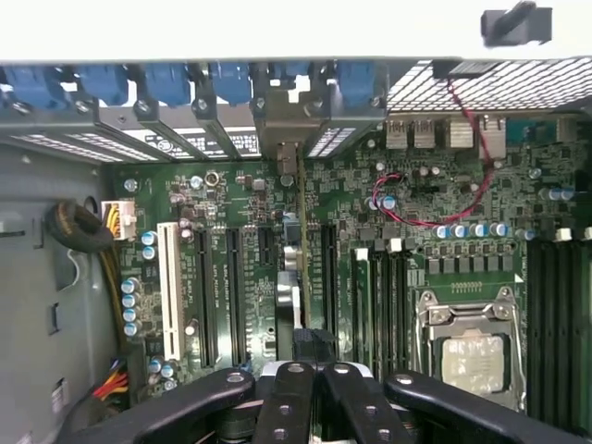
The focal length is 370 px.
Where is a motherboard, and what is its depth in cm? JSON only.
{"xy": [430, 300], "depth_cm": 24.8}
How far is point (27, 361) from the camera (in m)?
0.16
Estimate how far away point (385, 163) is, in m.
0.24
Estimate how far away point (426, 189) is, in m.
0.24
